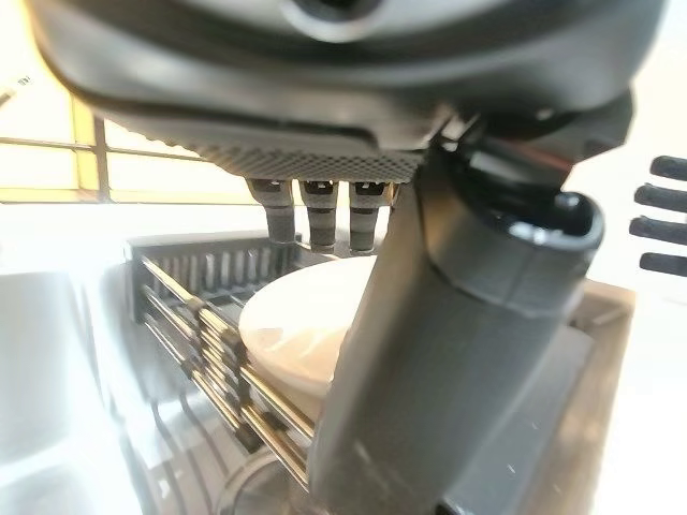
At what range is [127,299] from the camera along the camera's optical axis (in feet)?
1.099

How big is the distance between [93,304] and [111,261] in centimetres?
4.5

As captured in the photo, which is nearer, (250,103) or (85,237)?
(250,103)

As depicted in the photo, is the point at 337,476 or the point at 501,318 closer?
the point at 501,318

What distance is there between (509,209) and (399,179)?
0.114ft

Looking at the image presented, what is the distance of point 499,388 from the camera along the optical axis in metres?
0.060

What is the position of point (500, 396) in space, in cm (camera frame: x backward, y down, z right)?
(-6.2, 2.3, 2.7)

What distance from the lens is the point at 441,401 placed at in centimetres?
6.2

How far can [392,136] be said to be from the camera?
61 millimetres

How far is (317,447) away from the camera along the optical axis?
87mm

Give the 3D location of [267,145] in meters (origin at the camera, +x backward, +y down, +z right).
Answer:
(-0.066, -0.026, -0.018)

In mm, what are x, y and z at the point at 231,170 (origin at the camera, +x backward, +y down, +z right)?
(-77, -25, -30)

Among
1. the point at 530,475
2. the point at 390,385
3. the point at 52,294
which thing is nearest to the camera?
the point at 390,385

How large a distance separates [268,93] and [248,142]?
15 mm

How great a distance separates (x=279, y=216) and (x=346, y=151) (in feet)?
0.260

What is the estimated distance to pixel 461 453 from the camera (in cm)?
7.0

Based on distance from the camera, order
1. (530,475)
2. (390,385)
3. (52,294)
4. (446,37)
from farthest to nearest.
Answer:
1. (52,294)
2. (530,475)
3. (390,385)
4. (446,37)

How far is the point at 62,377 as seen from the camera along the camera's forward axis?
323 mm

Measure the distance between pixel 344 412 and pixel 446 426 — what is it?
2.3 centimetres

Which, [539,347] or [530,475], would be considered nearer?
[539,347]

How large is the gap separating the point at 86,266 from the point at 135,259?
3.9 cm

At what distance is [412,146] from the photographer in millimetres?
63

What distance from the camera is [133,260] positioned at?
0.324 m
